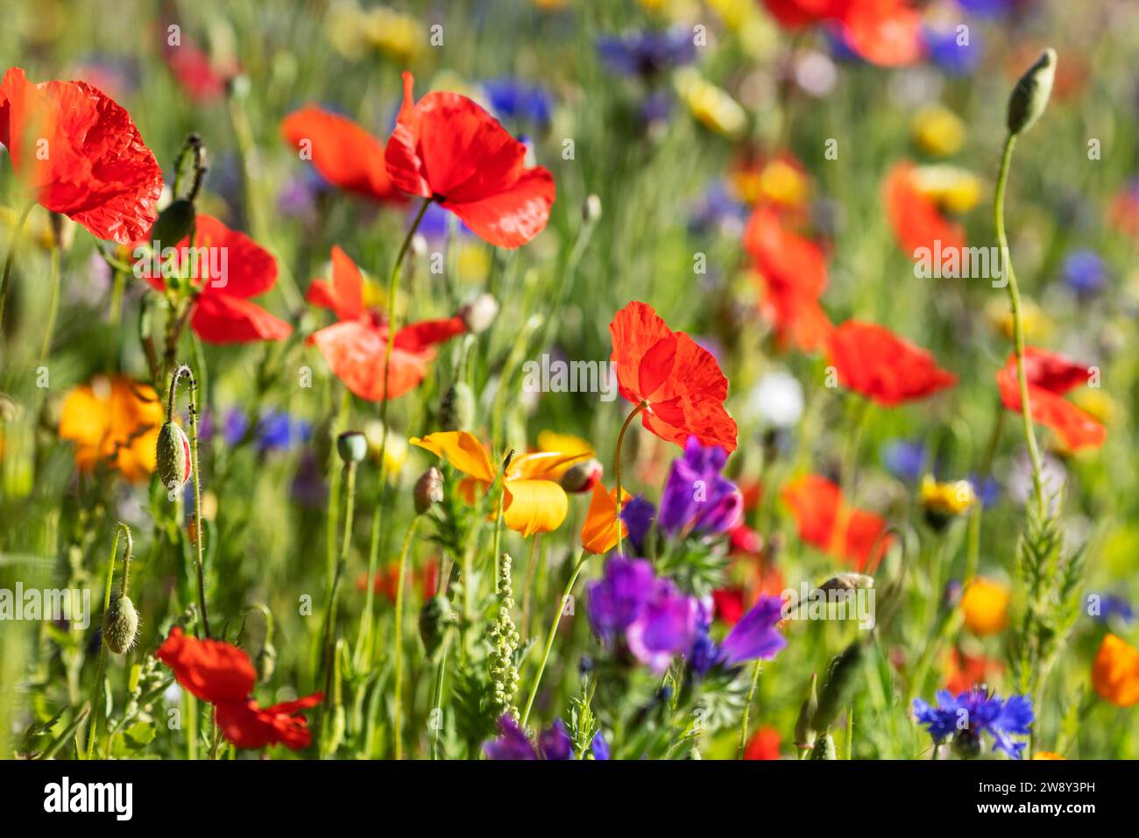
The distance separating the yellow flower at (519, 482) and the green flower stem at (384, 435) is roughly 7.1 cm.
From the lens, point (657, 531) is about 57.6 cm away.
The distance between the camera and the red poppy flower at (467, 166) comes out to 66.0 cm.
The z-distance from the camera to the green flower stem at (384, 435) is 67.0 cm.
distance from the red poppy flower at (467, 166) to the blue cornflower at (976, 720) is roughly 26.5 cm
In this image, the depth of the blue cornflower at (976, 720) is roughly 63.8 cm.
